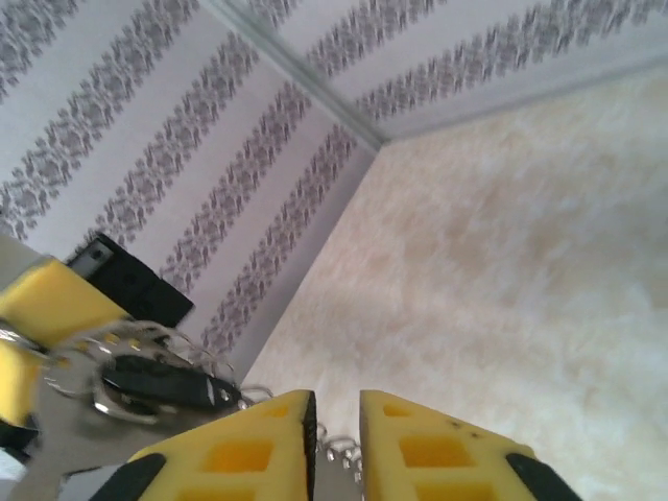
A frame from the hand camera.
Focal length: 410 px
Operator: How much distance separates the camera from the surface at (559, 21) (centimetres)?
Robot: 47.1cm.
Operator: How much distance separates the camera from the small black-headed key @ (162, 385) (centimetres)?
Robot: 13.3cm.
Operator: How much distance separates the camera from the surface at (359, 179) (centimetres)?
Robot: 92.7cm.
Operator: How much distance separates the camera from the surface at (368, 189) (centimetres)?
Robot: 82.3cm.
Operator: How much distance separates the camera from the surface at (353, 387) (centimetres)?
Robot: 52.6cm.
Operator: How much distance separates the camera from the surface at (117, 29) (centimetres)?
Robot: 69.4cm.
